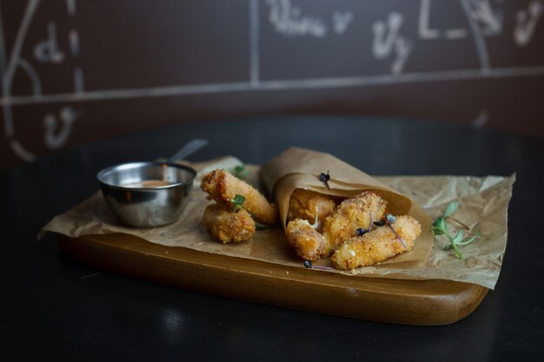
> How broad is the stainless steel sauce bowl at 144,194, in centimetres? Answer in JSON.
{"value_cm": 6.1}
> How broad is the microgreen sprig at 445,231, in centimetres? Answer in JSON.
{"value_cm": 3.0}
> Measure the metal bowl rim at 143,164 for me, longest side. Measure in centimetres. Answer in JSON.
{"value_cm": 7.2}
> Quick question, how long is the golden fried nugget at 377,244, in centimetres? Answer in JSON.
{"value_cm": 6.0}
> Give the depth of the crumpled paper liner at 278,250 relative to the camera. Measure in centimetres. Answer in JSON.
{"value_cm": 59.4}
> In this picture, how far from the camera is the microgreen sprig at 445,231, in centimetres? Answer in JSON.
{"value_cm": 59.2}
